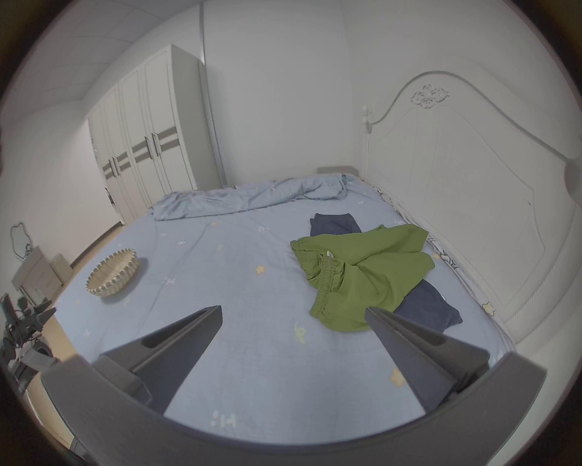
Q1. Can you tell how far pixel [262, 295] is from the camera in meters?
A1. 0.392 m

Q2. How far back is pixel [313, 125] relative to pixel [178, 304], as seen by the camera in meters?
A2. 1.105 m

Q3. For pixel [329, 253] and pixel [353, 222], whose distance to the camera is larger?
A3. Pixel [353, 222]

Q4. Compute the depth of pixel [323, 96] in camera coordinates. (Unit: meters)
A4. 1.294 m

